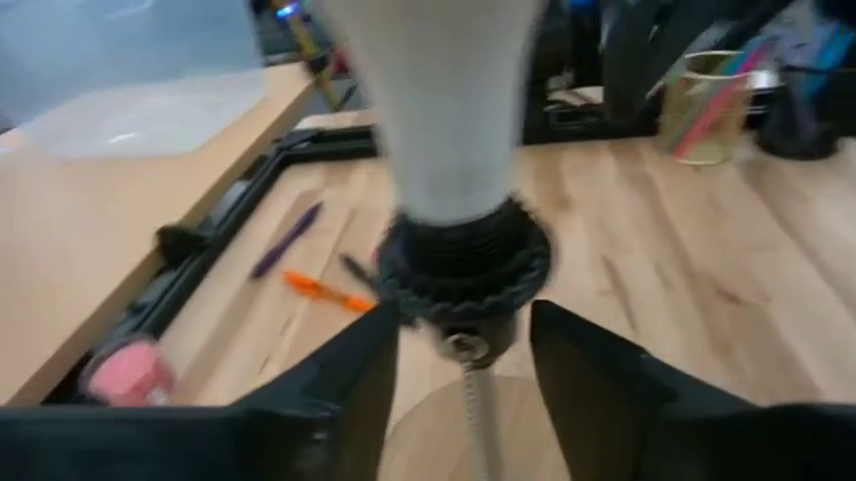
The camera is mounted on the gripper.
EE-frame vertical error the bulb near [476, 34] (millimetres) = 64 up
